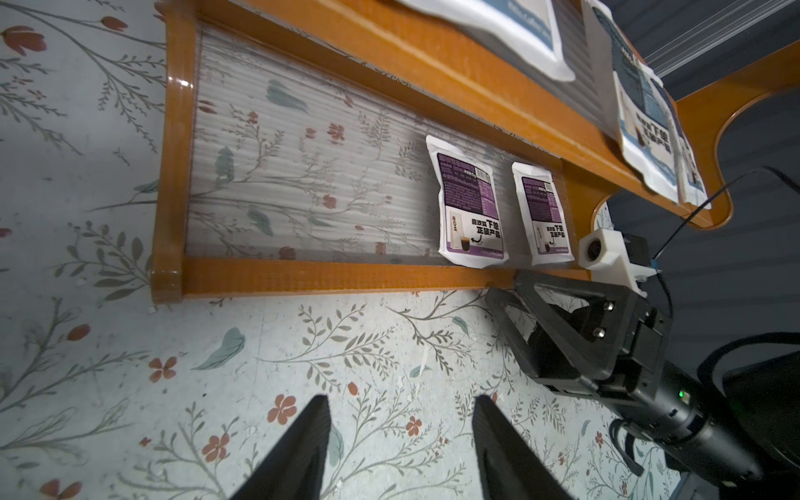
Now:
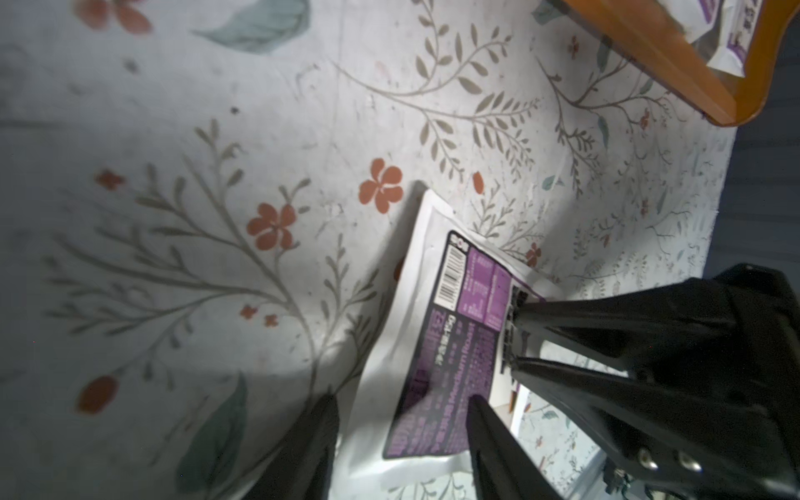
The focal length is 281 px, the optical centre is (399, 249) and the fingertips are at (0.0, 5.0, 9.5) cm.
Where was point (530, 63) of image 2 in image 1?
[382, 311]
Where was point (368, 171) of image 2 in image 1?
[273, 403]
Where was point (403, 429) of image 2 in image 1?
out of view
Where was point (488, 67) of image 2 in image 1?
[351, 324]
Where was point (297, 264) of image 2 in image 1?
[227, 467]
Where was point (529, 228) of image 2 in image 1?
[405, 407]
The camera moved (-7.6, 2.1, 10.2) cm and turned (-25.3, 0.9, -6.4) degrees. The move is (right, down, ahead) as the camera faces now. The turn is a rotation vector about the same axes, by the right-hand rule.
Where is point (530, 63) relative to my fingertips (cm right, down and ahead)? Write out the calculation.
Match in image 1: (382, 311)
Lens distortion: small
Without the rotation = (382, 311) rotated by (25.3, -0.9, 6.4) degrees = (378, 183)
Parallax in x = 378 − 530 = -152 px
Pixels from centre = 378 − 399 = -21 px
Depth = (focal length × move right − pixels from centre × move ahead) ÷ parallax = (281 × (-7.6) − (-21) × 10.2) ÷ (-152) = (-2135.6 − (-214.2)) ÷ (-152) = -1921.4 ÷ (-152) = 12.6 cm
Right of the camera ≈ 5.9 cm
Down from the camera ≈ -7.8 cm
Offset = (right, down, depth) − fingertips = (5.9, -7.8, 12.6) − (0.0, 5.0, 9.5) = (5.9, -12.8, 3.1) cm
If I closed now, would that point be between the fingertips? no
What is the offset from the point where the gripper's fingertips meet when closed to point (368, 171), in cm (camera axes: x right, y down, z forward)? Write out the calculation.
Match in image 1: (273, 403)
Lens distortion: small
Without the rotation = (273, 403) rotated by (25.3, -0.9, 6.4) degrees = (274, 254)
Parallax in x = 274 − 368 = -94 px
Pixels from centre = 274 − 399 = -125 px
Depth = (focal length × move right − pixels from centre × move ahead) ÷ parallax = (281 × (-7.6) − (-125) × 10.2) ÷ (-94) = (-2135.6 − (-1275)) ÷ (-94) = -860.6 ÷ (-94) = 9.2 cm
Right of the camera = (x − centre x) × depth ÷ focal length = (368 − 399) × 9.2 ÷ 281 = -1.0 cm
Down from the camera = (y − centre y) × depth ÷ focal length = (171 − 249) × 9.2 ÷ 281 = -2.6 cm
Offset = (right, down, depth) − fingertips = (-1.0, -2.6, 9.2) − (0.0, 5.0, 9.5) = (-1.0, -7.6, -0.3) cm
If I closed now, would that point be between the fingertips? no
